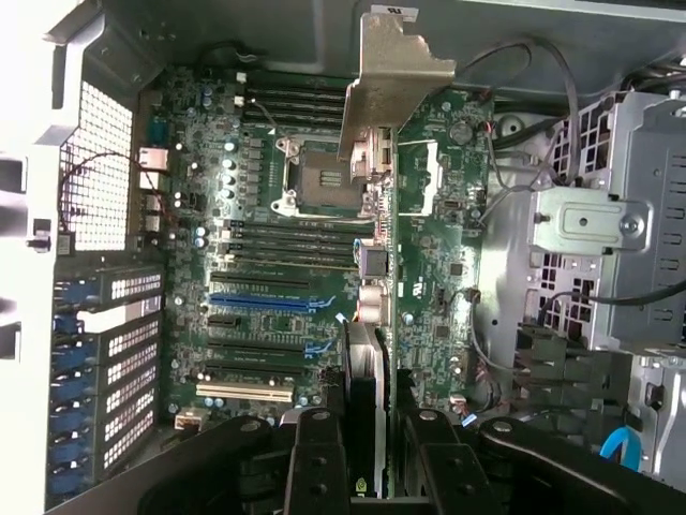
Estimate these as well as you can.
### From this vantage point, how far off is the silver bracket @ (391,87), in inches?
4.4 inches.

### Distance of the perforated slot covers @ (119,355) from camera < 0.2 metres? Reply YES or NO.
NO.

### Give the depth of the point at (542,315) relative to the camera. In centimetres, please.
36.0 centimetres.

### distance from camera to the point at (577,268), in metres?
0.344 metres.

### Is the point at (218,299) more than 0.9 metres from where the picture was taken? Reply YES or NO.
NO.

